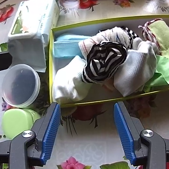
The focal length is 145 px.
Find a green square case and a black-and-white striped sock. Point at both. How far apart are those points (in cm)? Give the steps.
Green square case: pixel (15, 122), depth ≈ 18.6 cm
Black-and-white striped sock: pixel (105, 61), depth ≈ 20.4 cm
Offset in the image plane ≈ 16.0 cm
Depth offset = 20.4 - 18.6 = 1.8 cm
Total distance = sqrt(offset in the image plane^2 + depth offset^2) = sqrt(16.0^2 + 1.8^2) = 16.1 cm
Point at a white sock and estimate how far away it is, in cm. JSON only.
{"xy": [69, 82], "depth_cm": 20.9}
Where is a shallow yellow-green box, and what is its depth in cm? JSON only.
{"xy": [115, 22], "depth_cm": 27.7}
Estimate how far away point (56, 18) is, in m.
0.312
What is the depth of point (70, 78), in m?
0.212
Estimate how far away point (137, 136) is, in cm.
7.5
